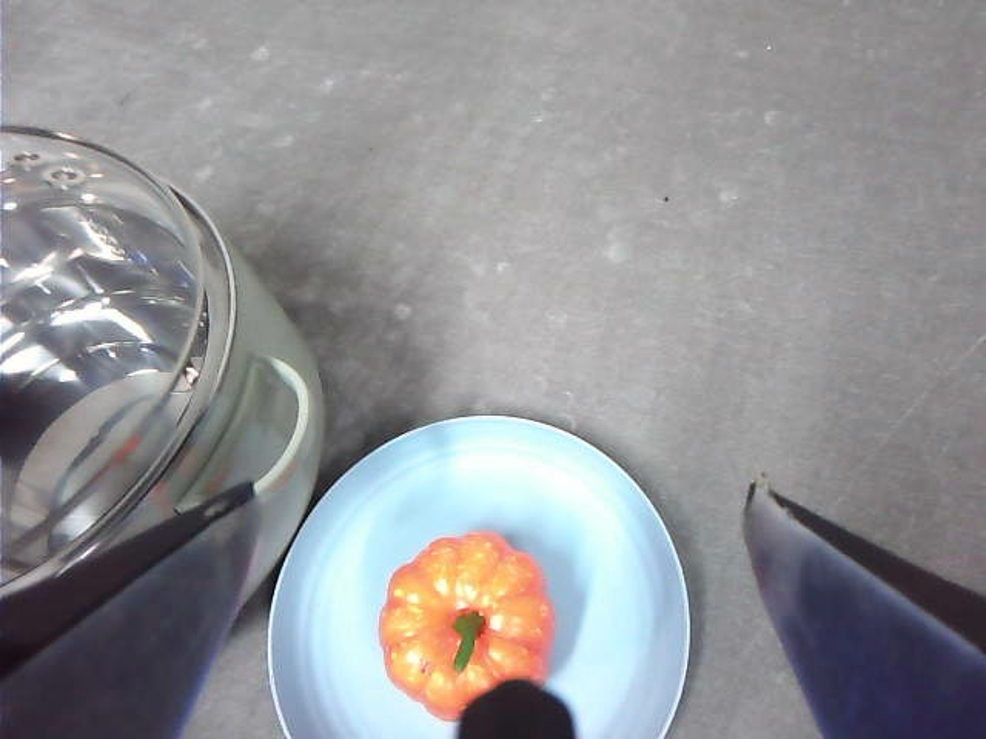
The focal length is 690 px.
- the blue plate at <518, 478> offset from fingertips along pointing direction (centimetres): 21.7
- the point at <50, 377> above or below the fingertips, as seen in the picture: above
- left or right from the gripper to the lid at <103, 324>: left
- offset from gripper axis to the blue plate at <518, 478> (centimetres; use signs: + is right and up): (+0.8, -12.2)
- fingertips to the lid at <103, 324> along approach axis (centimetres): 27.1
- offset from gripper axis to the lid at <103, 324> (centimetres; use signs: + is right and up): (-23.2, -5.1)
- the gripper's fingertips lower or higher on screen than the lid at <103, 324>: lower
